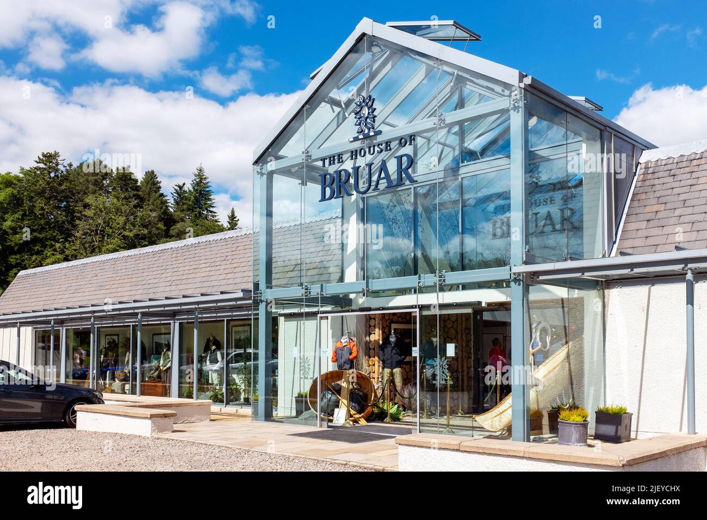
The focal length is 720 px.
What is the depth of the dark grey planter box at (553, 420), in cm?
1116.4
